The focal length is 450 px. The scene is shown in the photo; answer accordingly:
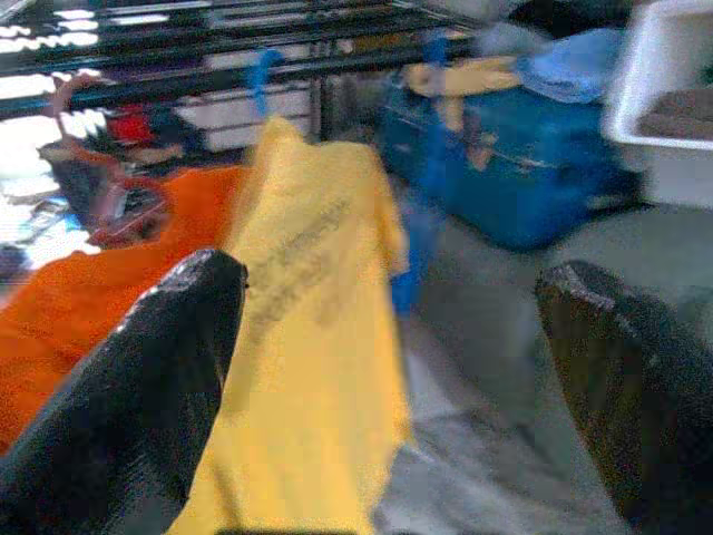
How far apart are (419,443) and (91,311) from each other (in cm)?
77.6

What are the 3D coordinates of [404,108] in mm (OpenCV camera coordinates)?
(95, -345, 992)

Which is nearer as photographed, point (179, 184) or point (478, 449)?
point (179, 184)

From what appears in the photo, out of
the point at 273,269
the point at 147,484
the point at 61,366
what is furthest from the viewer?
the point at 273,269

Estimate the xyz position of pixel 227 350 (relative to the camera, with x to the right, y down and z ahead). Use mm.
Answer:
(-27, 17, 88)

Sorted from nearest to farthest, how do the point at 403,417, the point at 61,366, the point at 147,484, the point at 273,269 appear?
the point at 147,484, the point at 61,366, the point at 273,269, the point at 403,417

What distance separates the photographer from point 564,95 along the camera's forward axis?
2.420 ft

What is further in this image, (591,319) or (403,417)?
(403,417)

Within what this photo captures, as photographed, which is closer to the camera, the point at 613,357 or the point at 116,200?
the point at 613,357

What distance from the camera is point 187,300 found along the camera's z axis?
0.07 m

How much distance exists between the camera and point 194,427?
2.90 inches

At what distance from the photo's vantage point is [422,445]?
3.089 feet

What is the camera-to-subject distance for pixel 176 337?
68 mm

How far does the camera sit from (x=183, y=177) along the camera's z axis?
41.2cm

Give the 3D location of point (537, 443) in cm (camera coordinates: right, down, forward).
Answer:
(34.4, 35.3, 87.4)

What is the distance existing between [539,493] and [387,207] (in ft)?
2.12

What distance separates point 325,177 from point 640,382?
413mm

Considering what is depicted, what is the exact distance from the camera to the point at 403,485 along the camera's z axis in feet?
2.88

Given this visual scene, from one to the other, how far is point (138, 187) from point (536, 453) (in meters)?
0.88

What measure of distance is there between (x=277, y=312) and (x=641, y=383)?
356 millimetres

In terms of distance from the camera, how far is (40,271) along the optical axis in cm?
31.5

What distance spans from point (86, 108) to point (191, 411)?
1.122 feet

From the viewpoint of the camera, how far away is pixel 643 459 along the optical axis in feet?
0.23
